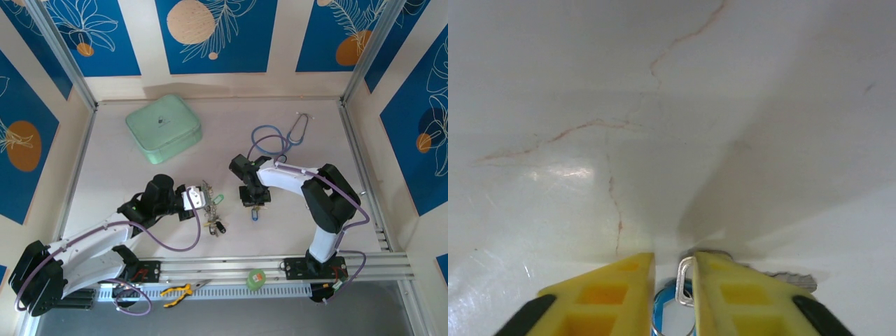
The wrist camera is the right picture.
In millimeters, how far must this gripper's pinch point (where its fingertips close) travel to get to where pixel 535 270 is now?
51

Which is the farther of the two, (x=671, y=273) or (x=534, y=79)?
(x=671, y=273)

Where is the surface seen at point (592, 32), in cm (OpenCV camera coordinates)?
(-1.9, -3.2, 6.4)

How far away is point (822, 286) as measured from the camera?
0.104m

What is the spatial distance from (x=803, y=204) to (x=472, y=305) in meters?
0.128

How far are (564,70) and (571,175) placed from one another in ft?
0.098

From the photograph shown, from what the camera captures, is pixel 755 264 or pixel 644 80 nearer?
pixel 644 80

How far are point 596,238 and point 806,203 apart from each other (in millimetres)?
69

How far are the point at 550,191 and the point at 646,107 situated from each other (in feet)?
0.131

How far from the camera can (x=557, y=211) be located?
0.286 ft

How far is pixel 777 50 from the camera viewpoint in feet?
0.219

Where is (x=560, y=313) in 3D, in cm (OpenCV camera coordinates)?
(-2.3, 3.1, 5.7)

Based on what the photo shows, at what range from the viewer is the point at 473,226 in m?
0.089

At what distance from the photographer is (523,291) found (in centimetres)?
10.4

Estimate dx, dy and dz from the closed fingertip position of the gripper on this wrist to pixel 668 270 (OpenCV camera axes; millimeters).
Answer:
(-2, 3, 5)

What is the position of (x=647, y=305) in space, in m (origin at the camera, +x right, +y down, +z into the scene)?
(-0.006, 0.035, 0.069)

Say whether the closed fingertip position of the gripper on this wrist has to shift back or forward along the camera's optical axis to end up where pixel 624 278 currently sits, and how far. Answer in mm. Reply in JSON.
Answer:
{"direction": "back", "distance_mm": 22}

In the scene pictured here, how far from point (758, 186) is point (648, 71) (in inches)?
1.84

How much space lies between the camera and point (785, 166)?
0.266ft

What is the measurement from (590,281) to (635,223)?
0.024m

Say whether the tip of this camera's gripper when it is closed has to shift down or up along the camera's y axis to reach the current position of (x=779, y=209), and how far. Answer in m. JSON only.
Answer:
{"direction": "up", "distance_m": 0.021}

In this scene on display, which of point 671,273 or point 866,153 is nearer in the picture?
point 866,153

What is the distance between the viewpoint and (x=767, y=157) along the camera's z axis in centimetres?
8.0

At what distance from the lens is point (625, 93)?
0.233 feet

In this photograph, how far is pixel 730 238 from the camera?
9.3cm
